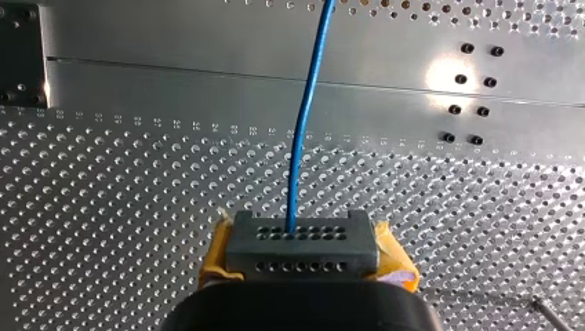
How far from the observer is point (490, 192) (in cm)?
46.0

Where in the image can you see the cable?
(302, 117)

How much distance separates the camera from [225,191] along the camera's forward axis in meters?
0.459

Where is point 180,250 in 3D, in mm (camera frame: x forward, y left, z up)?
(480, 132, -84)

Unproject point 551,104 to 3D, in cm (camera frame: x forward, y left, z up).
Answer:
(43.1, -26.6, 7.6)

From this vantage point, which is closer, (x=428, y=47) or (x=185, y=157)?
(x=428, y=47)

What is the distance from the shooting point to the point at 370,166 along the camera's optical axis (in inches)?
17.72

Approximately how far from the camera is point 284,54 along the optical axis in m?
0.414

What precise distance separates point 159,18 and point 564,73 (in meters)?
0.408

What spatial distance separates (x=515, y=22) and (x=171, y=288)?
0.468 meters

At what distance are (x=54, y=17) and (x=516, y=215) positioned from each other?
1.722ft

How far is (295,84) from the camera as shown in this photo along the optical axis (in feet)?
1.388

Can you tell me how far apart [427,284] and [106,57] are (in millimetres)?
432

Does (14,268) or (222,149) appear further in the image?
(14,268)

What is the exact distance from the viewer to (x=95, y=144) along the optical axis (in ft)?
1.447

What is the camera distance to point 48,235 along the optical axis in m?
0.473

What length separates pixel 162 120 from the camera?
1.424ft

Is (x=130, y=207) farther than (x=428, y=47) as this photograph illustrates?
Yes
